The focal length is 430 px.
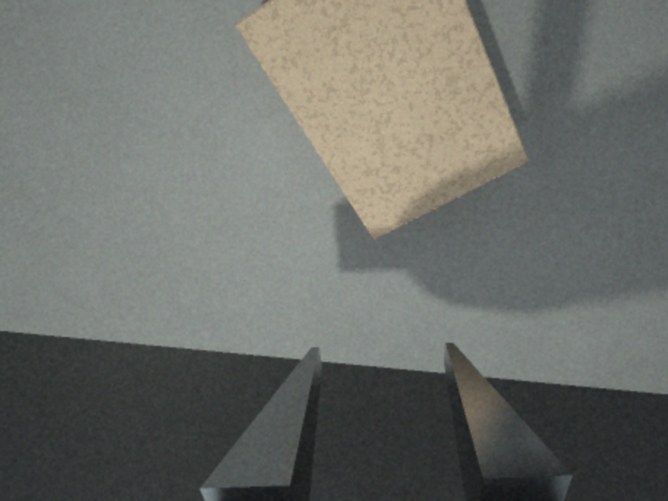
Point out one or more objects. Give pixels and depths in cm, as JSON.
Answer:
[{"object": "box", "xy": [388, 73], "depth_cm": 17.1}]

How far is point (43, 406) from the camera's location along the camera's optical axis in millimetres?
336

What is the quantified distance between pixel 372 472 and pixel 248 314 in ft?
0.61

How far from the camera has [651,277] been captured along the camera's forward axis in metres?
0.25

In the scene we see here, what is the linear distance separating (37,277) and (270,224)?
14.3 cm

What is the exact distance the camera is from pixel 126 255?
0.867 ft

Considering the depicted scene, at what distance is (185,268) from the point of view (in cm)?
26.6

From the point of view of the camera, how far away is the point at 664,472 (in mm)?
343

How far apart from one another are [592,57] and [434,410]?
25.0cm

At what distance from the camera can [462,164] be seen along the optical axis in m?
0.19

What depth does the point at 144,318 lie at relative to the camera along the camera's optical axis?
28.7 cm

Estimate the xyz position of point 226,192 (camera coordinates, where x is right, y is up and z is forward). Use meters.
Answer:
(-0.056, 0.031, 0.240)

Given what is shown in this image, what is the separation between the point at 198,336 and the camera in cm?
29.2

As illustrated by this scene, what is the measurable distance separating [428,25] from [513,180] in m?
0.10

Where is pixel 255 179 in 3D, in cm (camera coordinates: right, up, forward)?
(-4.0, 3.7, 23.5)
